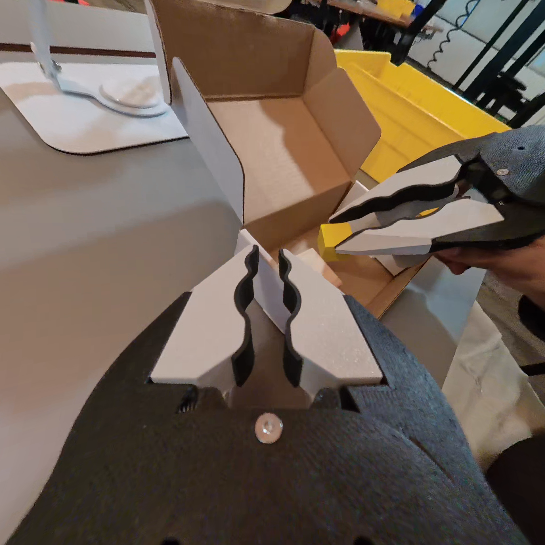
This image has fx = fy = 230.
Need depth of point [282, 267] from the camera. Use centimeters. 12.6
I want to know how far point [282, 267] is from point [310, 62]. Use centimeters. 20.6
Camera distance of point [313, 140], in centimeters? 22.3
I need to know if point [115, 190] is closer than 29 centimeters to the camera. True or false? true
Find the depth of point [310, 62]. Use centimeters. 20.7
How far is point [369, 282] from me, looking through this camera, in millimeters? 240
